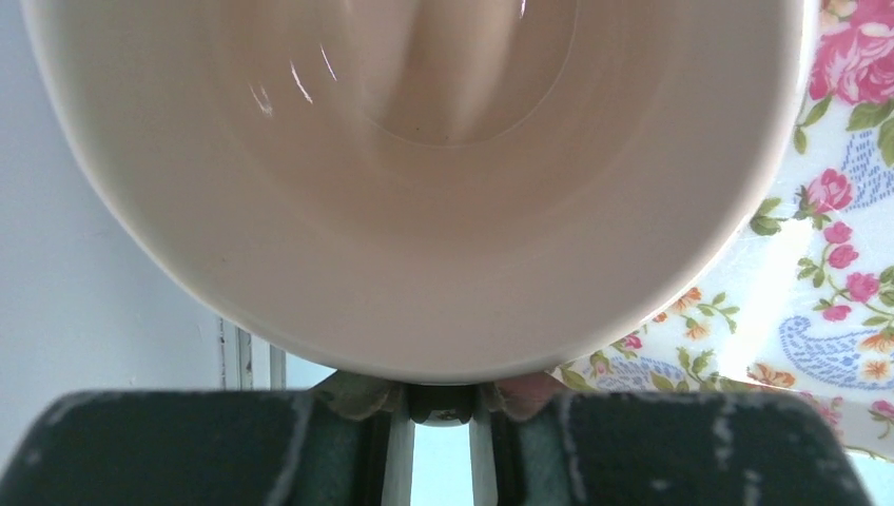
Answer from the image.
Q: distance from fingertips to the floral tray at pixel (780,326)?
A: 10.7 cm
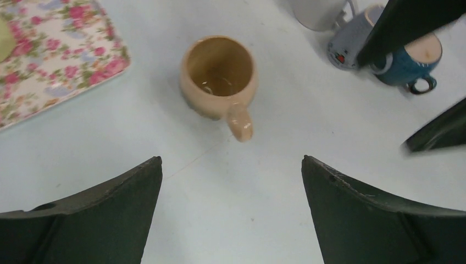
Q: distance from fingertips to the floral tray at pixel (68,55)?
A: 34.1 cm
